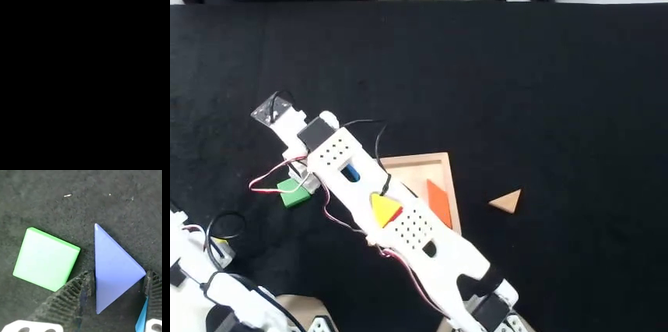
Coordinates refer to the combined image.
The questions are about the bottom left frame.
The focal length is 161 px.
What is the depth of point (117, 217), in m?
0.107
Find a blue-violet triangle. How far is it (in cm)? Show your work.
Position in the image: (113, 269)
Edges: (95, 268), (141, 267)
Size in the image = √((141 - 95)² + (268 - 267)²) = 46 px
Real size ≈ 3.3 cm
Depth = focal length × real size / size in the image = 161 × 3.3 / 46 = 11.5 cm
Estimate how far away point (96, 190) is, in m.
0.102
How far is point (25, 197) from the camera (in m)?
0.101
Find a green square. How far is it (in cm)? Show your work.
Position in the image: (45, 259)
Edges: (20, 250), (71, 270)
Size in the image = √((71 - 20)² + (270 - 250)²) = 55 px
Real size ≈ 3.5 cm
Depth = focal length × real size / size in the image = 161 × 3.5 / 55 = 10.2 cm
